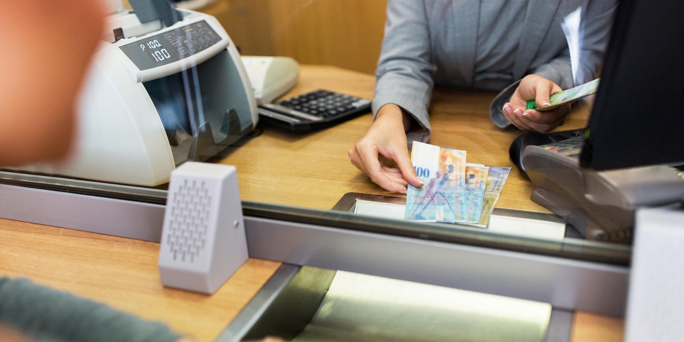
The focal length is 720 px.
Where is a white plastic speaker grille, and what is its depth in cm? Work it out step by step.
Position in the image: (188, 221)
Edges: (183, 262), (194, 179)
Size in pixels = sqrt((194 - 183)**2 + (262 - 179)**2) = 84 px
Actual size ~ 9.5 cm
Depth = focal length * actual size / size in pixels = 720 * 9.5 / 84 = 81.4 cm
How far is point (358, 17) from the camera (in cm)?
98.6
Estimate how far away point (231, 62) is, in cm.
110.9
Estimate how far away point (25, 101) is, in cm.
96.3
